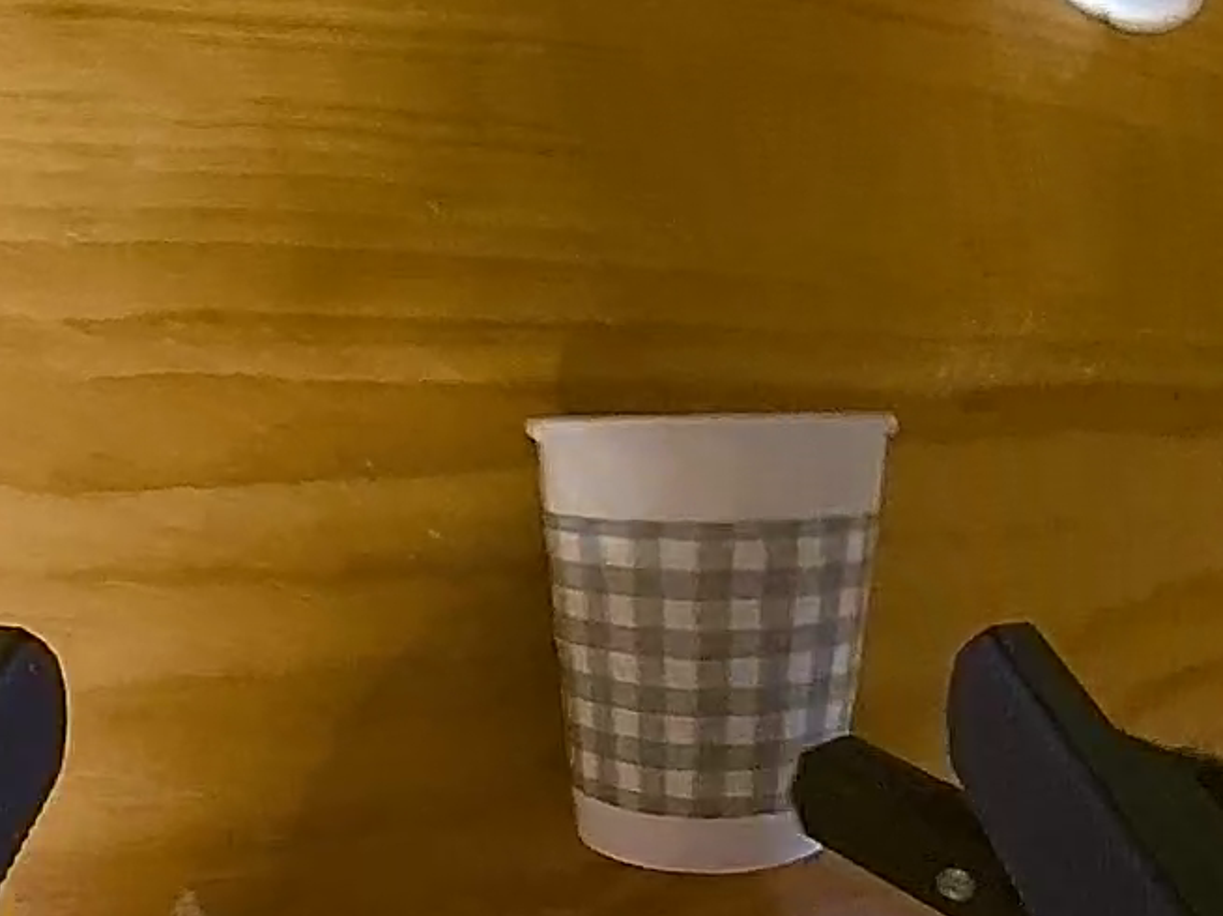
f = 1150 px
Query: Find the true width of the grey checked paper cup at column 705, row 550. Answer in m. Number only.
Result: 0.057
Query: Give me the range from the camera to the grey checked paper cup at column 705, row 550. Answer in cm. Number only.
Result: 19.2
